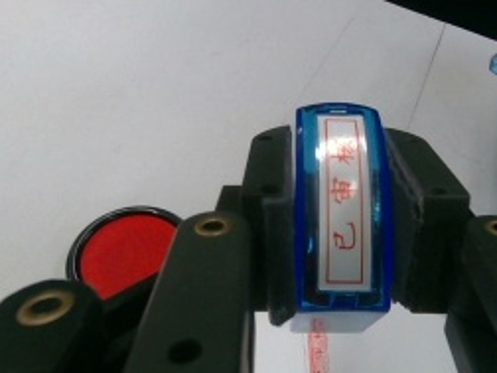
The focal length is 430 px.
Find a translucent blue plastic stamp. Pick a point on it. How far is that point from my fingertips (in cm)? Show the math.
Where the fingertips would meet: at (324, 186), depth ≈ 10.8 cm
Translucent blue plastic stamp: at (342, 168), depth ≈ 8.7 cm
Ahead = object depth - fingertip depth = 8.7 - 10.8 = -2.1 cm
Right of the fingertips ≈ 0.3 cm
Down from the fingertips ≈ -0.3 cm
Total distance = √(ahead² + right² + down²) = √((-2.1)² + 0.3² + (-0.3)²) = 2.1 cm
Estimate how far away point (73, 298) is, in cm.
6.3
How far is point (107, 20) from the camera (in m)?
0.365
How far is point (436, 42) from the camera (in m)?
0.444
